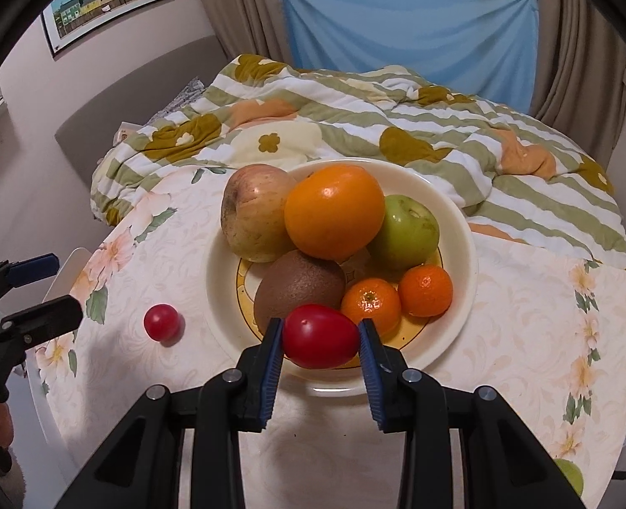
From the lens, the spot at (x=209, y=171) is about 33.8 cm away.
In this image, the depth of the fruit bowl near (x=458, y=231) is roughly 16.5 cm.
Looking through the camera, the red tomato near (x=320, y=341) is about 9.9 cm away.
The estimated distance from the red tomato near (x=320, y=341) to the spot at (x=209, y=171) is 32.3 cm.
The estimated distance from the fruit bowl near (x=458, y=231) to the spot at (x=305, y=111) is 74.8 cm.
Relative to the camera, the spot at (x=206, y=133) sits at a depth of 82.6 cm.
